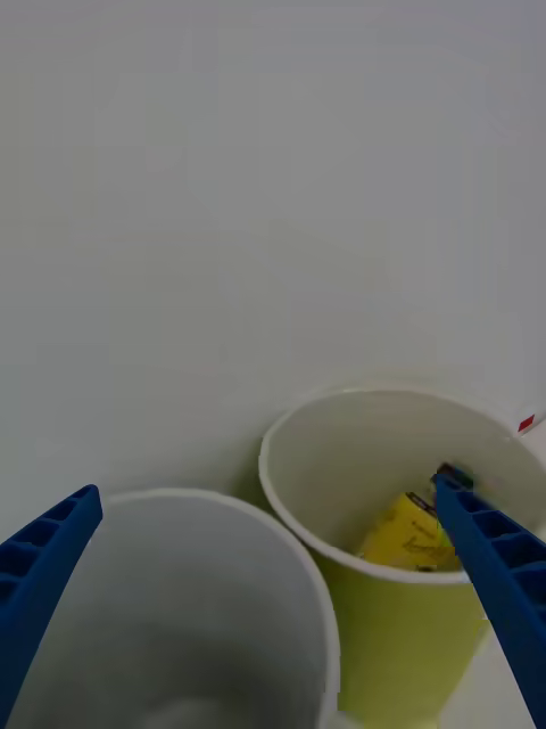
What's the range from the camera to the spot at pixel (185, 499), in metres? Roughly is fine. Around 0.31 metres.
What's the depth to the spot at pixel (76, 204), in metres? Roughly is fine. Around 0.25 metres.
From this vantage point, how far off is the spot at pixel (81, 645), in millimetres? Around 309 millimetres.
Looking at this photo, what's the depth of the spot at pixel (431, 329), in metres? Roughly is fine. Around 0.48 metres.
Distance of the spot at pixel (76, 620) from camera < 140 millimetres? Nope.
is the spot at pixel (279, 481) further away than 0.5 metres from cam Nope.
